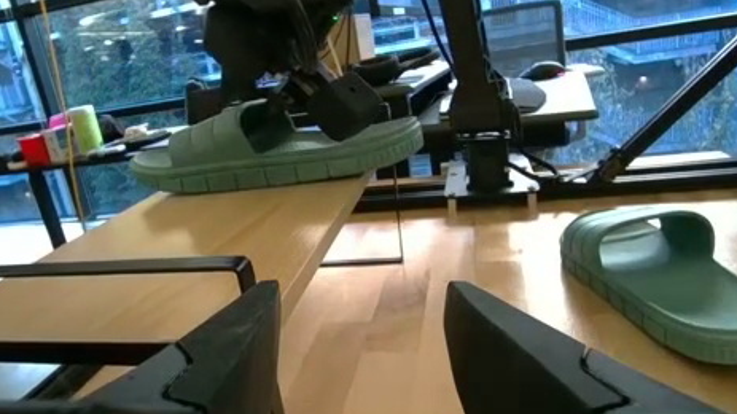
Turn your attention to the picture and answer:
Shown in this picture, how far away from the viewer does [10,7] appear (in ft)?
10.30

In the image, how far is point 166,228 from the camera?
35.4 cm

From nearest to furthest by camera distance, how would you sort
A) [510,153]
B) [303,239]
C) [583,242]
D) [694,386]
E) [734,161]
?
[303,239]
[694,386]
[583,242]
[734,161]
[510,153]

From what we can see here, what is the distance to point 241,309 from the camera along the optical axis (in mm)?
86

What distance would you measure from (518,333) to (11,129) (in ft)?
13.89

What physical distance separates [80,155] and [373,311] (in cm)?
246.7

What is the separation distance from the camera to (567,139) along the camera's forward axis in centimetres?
91.4

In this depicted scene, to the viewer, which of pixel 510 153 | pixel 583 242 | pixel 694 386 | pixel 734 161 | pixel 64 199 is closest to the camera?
pixel 694 386

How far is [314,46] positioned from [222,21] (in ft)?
0.23

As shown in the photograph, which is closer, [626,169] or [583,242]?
[583,242]

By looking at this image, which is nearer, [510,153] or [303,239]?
[303,239]

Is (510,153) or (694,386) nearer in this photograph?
(694,386)

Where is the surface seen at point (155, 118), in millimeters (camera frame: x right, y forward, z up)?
(-1374, 3198, 568)

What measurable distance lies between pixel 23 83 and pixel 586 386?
410.9cm

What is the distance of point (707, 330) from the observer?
37.4 centimetres

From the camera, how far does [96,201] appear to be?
128.93 inches

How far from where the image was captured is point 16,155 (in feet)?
8.46

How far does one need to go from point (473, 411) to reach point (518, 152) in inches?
30.92

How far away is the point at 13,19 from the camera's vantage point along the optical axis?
3.16 metres

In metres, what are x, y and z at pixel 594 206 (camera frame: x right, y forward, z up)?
(0.287, 0.689, 0.001)

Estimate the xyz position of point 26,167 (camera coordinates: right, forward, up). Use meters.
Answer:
(-1.773, 2.498, 0.203)

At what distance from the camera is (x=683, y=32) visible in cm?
254.8

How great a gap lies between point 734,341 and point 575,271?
6.61 inches
